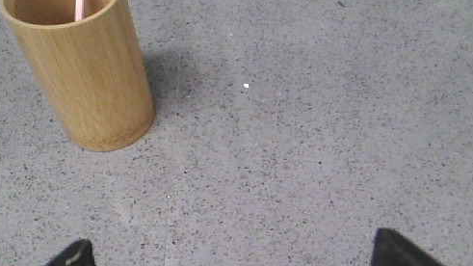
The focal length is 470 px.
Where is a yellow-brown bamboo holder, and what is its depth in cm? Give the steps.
Pixel: (86, 62)
Endpoints: (37, 77), (133, 26)
Span in the image = √((133 - 37)² + (77 - 26)²) = 109 px
Physical span ≈ 7.5 cm
Depth = focal length · physical span / span in the image = 470 · 7.5 / 109 = 32.3 cm
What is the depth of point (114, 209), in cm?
36.1
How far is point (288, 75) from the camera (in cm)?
44.2
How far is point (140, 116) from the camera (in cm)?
38.6
